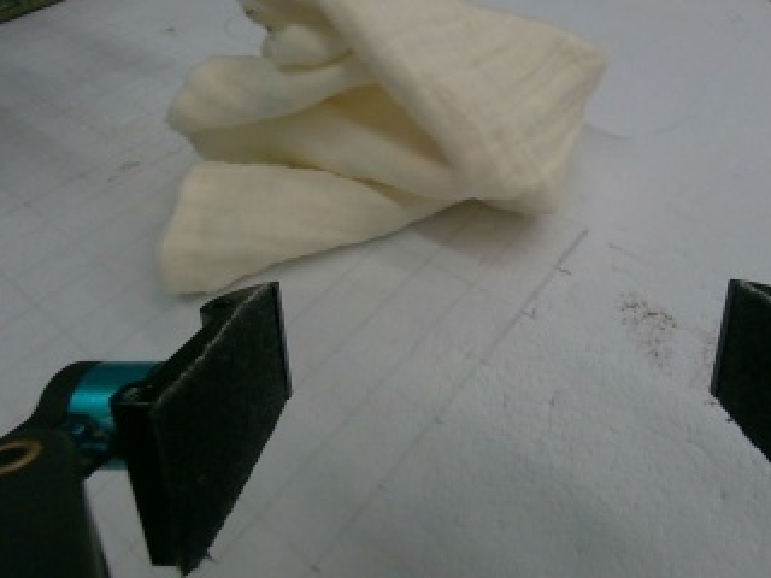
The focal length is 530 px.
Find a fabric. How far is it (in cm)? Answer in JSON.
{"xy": [401, 111], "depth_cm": 17.5}
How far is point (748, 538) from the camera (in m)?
0.127
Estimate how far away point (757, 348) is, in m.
0.085
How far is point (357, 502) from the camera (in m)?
0.134
